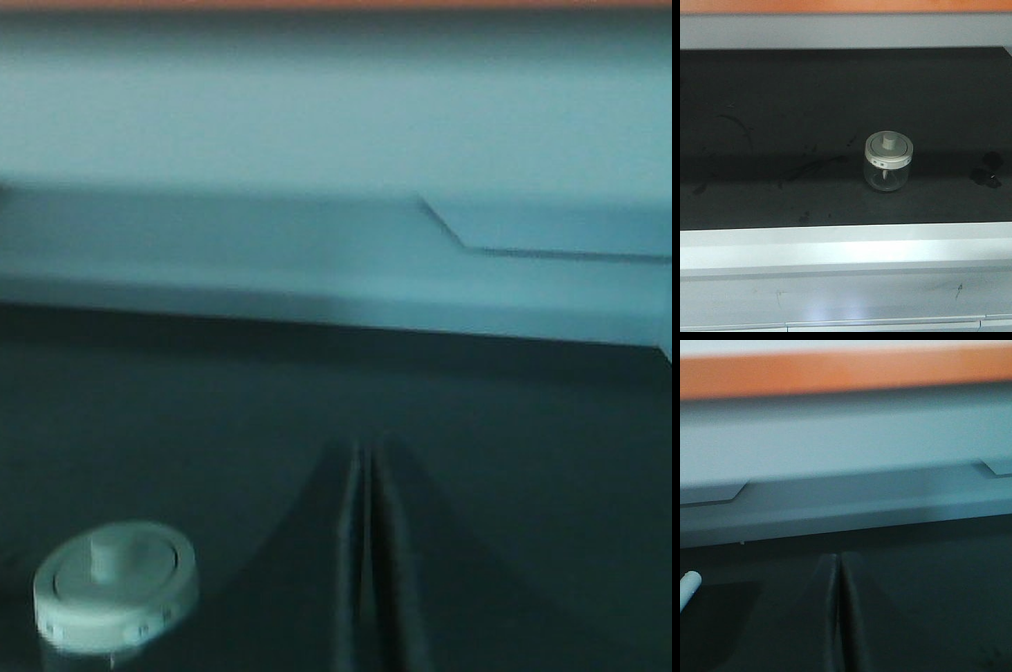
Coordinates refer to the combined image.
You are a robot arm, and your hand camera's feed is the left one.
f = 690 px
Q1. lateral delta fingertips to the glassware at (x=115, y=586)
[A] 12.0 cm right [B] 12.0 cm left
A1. B

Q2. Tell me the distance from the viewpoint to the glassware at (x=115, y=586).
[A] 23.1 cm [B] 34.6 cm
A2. B

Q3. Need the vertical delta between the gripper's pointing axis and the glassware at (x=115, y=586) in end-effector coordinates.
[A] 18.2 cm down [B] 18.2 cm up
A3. A

